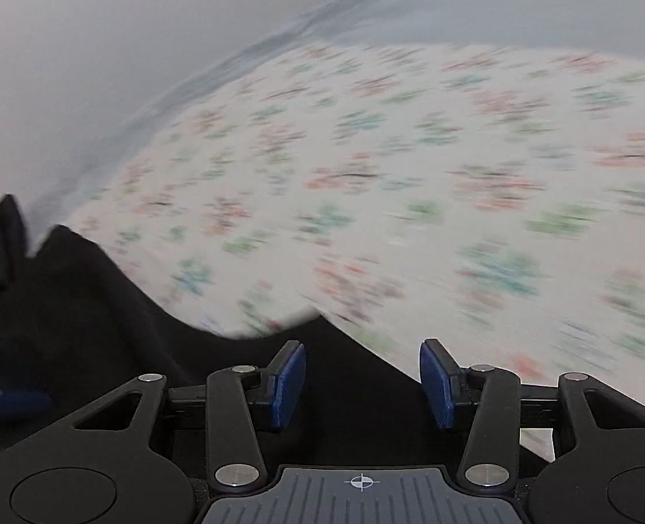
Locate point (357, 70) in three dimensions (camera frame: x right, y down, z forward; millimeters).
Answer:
(27, -164, 337)

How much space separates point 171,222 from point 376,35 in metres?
0.272

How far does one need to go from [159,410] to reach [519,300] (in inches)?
5.15

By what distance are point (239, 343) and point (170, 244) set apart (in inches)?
4.75

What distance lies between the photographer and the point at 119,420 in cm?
7.9

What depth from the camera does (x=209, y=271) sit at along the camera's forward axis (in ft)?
0.768

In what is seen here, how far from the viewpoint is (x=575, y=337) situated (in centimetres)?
13.1

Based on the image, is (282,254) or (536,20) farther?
(536,20)

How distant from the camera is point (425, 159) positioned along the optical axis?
225mm

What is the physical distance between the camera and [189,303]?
0.223m

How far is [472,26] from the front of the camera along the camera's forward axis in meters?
0.330

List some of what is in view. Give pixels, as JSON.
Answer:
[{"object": "pants", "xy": [77, 309]}]

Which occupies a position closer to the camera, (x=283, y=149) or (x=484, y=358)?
(x=484, y=358)

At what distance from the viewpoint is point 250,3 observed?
48.45 inches

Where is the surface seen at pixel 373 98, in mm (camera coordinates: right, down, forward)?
(36, -118, 291)

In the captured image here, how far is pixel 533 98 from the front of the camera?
0.227m

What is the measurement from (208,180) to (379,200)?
0.145 m

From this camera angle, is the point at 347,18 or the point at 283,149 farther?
the point at 347,18
